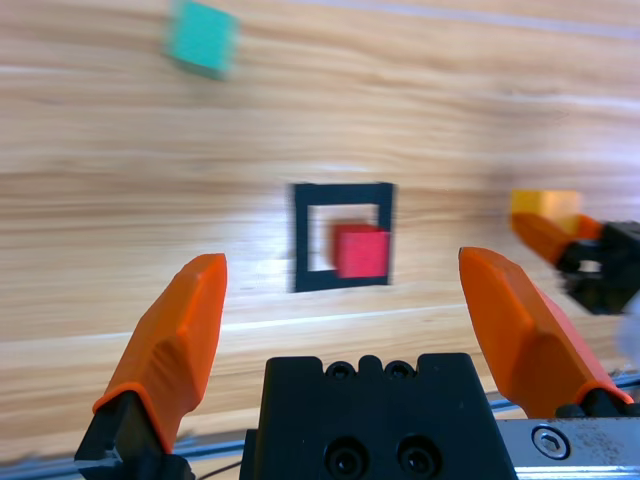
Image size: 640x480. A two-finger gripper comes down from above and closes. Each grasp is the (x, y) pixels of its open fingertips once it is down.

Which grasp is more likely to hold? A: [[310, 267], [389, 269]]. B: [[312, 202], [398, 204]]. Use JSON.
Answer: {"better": "A", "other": "misses"}

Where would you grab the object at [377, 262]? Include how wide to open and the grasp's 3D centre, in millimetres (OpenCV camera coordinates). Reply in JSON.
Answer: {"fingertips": [[330, 288], [383, 210]], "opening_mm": 88, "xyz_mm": [36, 6, 371]}

